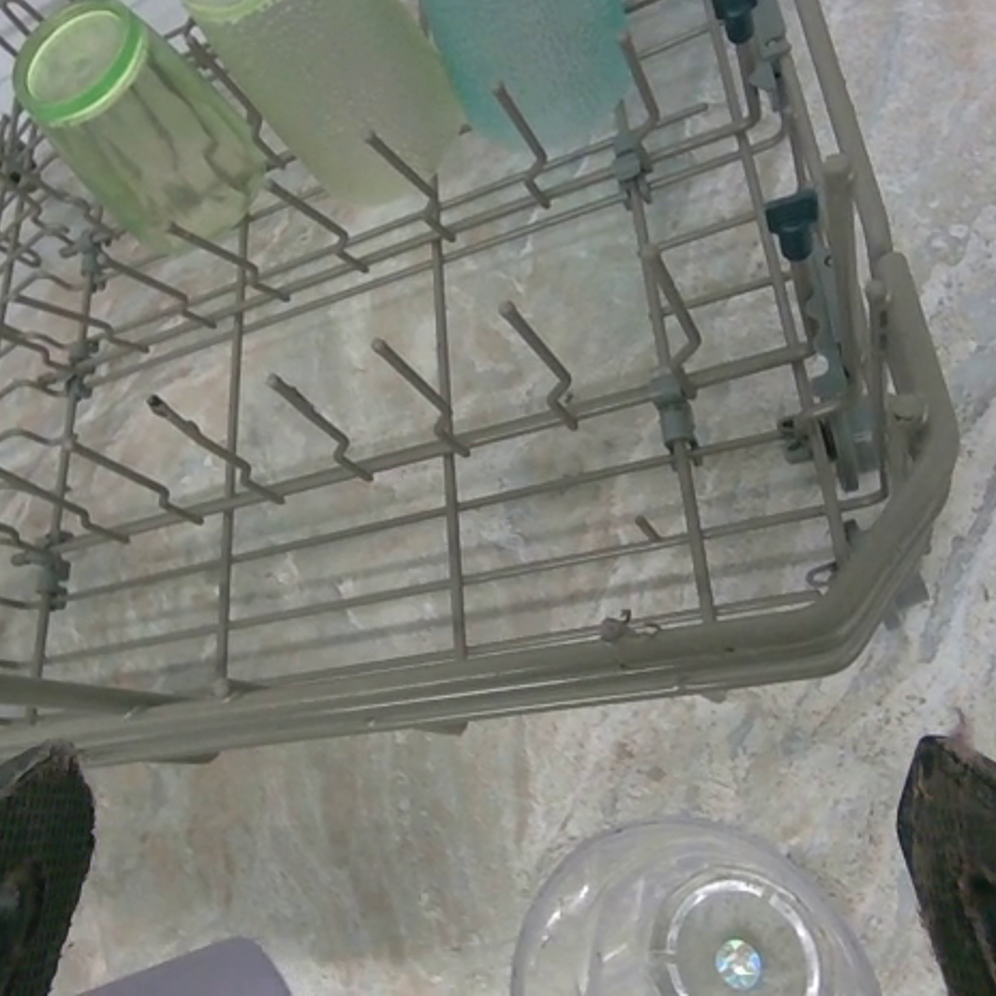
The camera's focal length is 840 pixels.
> how far is the dish rack at (426, 696) away from the gripper tips
Round it.
8 cm
